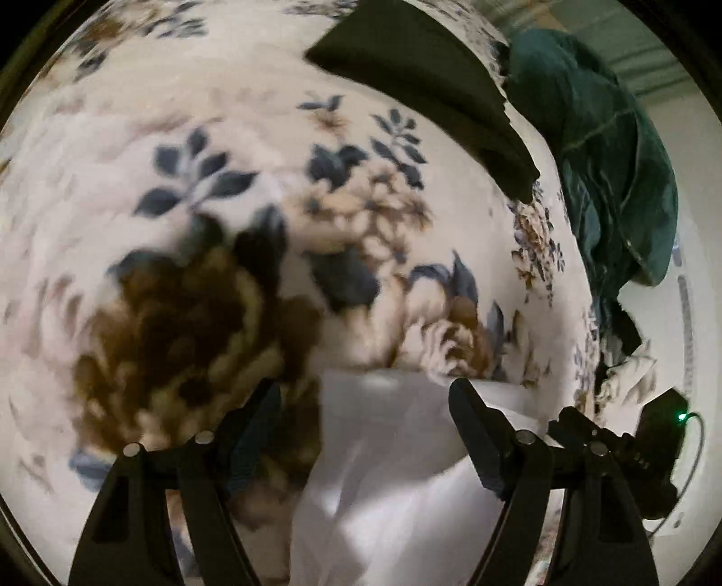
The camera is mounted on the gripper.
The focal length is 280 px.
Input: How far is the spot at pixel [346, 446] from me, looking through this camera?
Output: 14.3 centimetres from the camera.
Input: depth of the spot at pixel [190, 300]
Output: I'd say 11.2 centimetres.
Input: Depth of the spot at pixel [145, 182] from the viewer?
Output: Depth: 10.1 centimetres.
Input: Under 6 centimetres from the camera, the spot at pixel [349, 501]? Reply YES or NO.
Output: NO.
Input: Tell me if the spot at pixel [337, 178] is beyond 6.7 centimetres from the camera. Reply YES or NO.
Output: YES.
